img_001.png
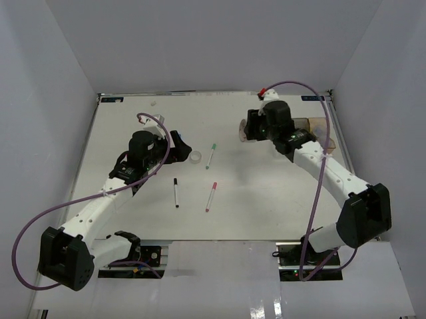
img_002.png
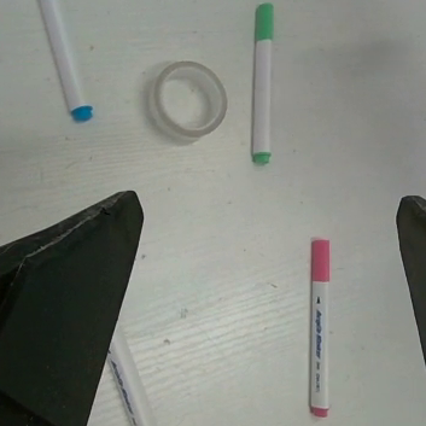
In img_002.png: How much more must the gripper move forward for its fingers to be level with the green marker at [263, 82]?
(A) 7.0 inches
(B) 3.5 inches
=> (A)
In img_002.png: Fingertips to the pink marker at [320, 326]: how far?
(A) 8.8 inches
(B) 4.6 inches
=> (A)
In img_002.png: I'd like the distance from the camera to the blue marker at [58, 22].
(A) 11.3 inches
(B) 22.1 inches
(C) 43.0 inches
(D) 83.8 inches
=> (A)
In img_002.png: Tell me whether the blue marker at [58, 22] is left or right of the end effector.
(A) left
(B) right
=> (A)
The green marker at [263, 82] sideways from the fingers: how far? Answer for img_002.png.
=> left: 0.4 inches
